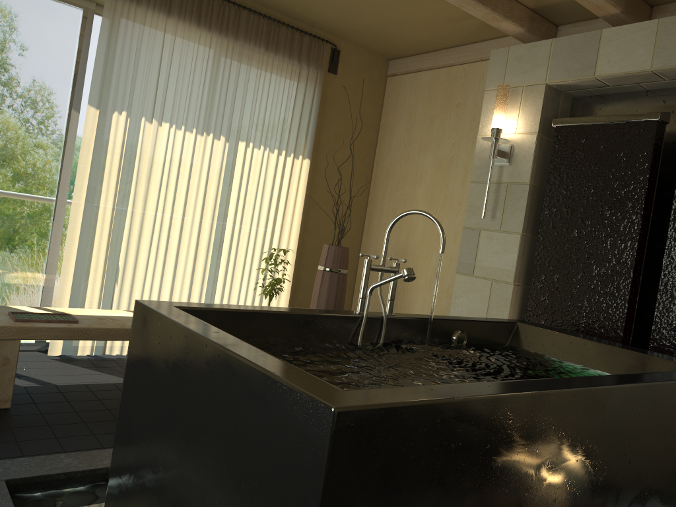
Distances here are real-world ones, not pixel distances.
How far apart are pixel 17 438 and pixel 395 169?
11.3 feet

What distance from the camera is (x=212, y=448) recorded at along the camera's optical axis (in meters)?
1.38

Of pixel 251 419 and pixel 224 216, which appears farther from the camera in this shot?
pixel 224 216

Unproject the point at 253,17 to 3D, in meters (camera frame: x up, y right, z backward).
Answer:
(1.67, -0.62, -4.30)

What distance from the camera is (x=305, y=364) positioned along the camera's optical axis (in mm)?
1843

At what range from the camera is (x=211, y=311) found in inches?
77.0

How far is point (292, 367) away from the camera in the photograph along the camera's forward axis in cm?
130

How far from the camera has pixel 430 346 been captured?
2.53 meters

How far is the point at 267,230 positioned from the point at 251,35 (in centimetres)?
145

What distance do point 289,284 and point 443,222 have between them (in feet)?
4.38

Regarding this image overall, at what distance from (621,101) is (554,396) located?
260 centimetres

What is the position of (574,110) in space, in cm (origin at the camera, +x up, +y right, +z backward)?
(85, 150, -371)

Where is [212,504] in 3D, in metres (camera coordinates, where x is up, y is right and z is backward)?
(-0.60, -0.29, -1.35)

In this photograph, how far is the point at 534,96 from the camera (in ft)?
11.8

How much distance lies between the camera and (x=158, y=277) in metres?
4.10

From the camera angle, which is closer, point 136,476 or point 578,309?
point 136,476

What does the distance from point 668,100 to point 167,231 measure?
323 cm

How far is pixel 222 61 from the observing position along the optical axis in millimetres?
4210

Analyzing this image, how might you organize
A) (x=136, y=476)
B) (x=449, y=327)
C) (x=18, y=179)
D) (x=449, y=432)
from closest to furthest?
(x=449, y=432) → (x=136, y=476) → (x=449, y=327) → (x=18, y=179)

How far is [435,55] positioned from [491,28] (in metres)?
0.69

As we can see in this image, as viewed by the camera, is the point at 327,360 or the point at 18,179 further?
the point at 18,179

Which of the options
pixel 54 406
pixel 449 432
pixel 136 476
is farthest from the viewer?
pixel 54 406

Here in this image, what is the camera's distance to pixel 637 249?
9.96ft
